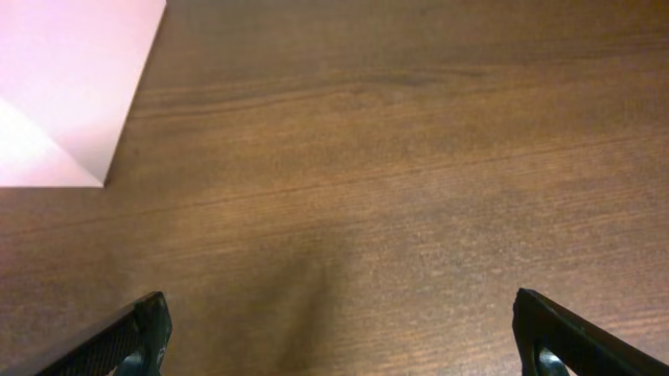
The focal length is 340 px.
Between the spot at pixel (321, 295) and the spot at pixel (408, 50), the one closer to the camera is the spot at pixel (321, 295).
Seen from the camera, the spot at pixel (624, 133) lies at a depth of 23.4 centimeters.
The spot at pixel (386, 171) sits 21.7 centimeters from the camera.
The spot at pixel (572, 111) is at a depth of 24.3 centimeters.
Along the camera's viewing axis, the spot at pixel (609, 243) is 19.4 centimeters out.
